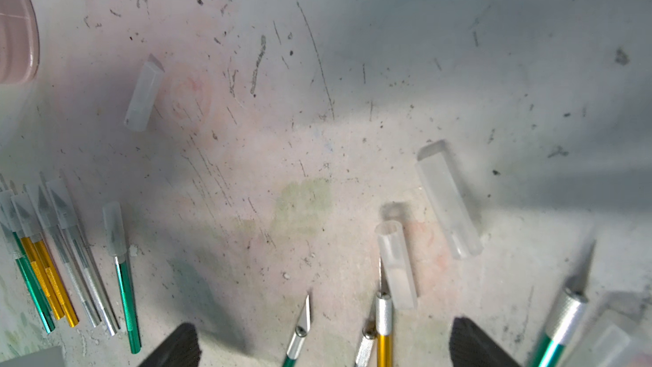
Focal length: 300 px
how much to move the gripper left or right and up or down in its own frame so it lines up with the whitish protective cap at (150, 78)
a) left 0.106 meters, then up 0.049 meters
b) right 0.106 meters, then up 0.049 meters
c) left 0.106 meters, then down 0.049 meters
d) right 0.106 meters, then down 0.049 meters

a)

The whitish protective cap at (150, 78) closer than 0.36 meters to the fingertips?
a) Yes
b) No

a)

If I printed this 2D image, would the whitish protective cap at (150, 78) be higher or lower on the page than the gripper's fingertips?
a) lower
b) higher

b)

